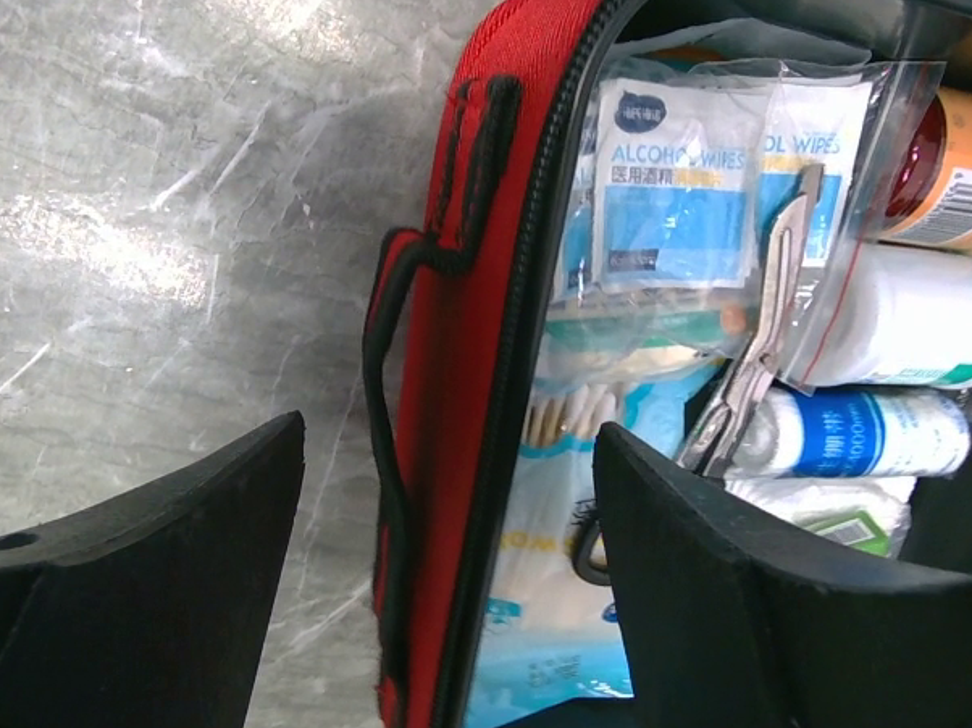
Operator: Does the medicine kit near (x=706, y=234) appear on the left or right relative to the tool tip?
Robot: Right.
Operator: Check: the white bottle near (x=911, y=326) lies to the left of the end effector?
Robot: No.
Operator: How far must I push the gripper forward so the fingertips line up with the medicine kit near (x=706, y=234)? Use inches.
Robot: About 1.8 inches.
